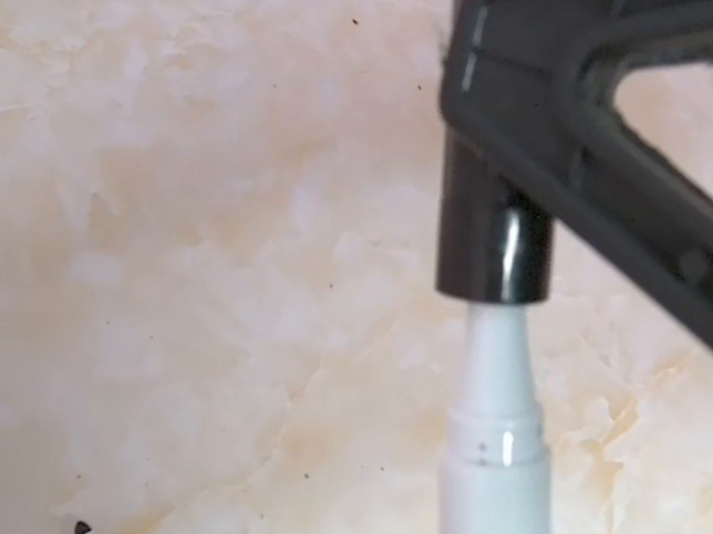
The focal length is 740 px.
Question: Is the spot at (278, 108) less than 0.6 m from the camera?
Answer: yes

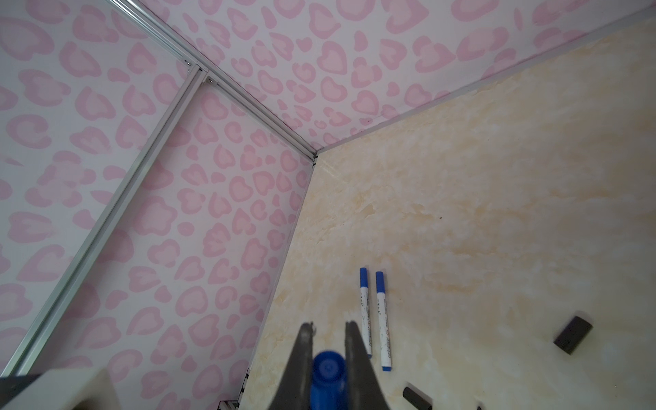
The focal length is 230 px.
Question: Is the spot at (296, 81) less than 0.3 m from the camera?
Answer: no

